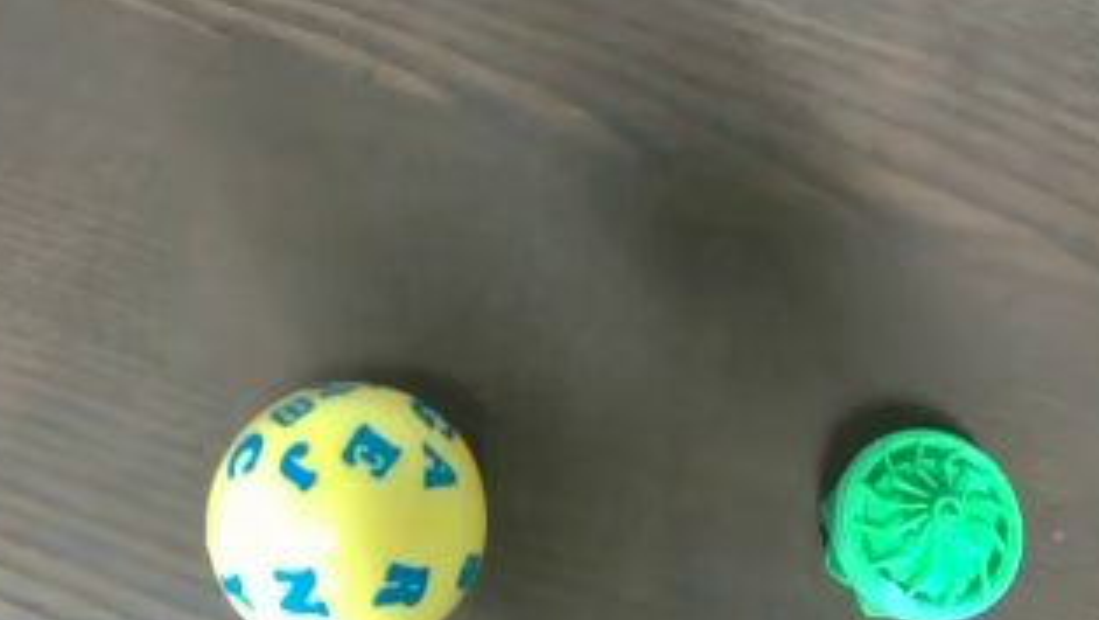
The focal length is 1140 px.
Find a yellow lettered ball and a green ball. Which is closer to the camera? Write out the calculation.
Yellow lettered ball: pixel (348, 523), depth ≈ 24.8 cm
Green ball: pixel (925, 527), depth ≈ 30.1 cm
Comparison: 24.8 < 30.1
Closer: yellow lettered ball
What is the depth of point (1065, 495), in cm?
33.7
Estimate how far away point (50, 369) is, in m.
0.314
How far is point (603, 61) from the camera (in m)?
0.367
